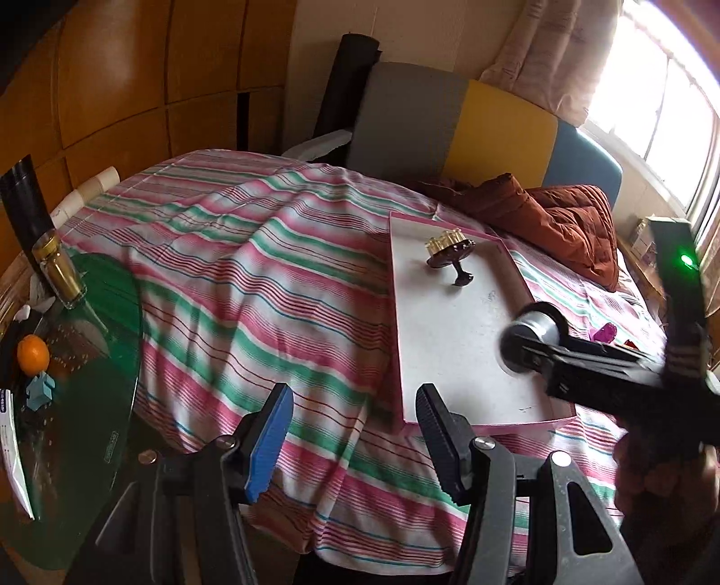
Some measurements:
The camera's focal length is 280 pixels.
From the camera's viewpoint, the closer of pixel (234,499) and pixel (306,79) is pixel (234,499).
The estimated depth of pixel (520,393) from the camera is 9 inches.
Pixel (408,221) is at a depth of 15 inches.
